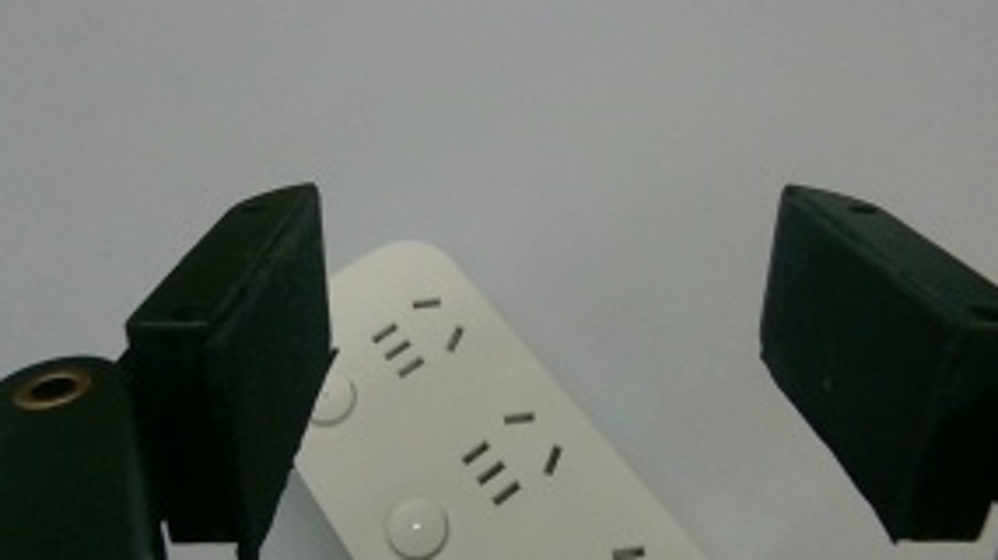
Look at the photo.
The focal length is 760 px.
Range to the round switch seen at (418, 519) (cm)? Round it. 18 cm.
